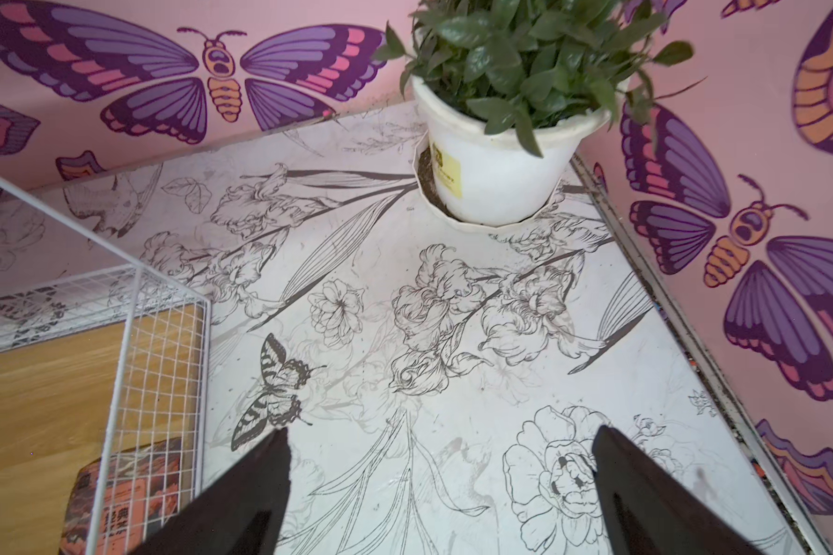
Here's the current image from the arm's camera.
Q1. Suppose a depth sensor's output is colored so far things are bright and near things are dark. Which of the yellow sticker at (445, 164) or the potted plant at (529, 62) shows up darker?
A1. the potted plant

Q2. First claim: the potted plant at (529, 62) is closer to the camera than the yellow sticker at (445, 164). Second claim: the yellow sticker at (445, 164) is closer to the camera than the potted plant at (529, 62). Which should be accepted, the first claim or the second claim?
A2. the first claim

